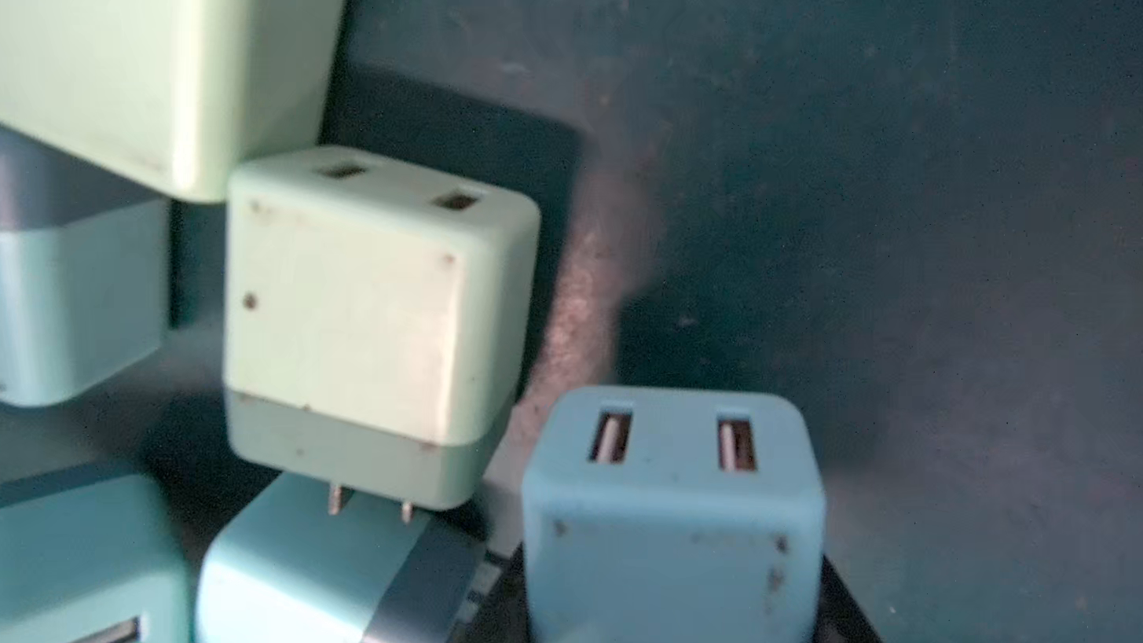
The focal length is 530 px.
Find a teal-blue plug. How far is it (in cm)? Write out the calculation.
Pixel: (674, 549)
Opposite edges: (525, 578), (819, 578)
Size in pixels = 819 − 525 = 294 px
Physical size ≈ 3.9 cm
Depth = focal length × physical size ÷ size in pixels = 530 × 3.9 ÷ 294 = 7.0 cm
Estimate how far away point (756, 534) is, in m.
0.07
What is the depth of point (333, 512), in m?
0.10
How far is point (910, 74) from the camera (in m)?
0.09
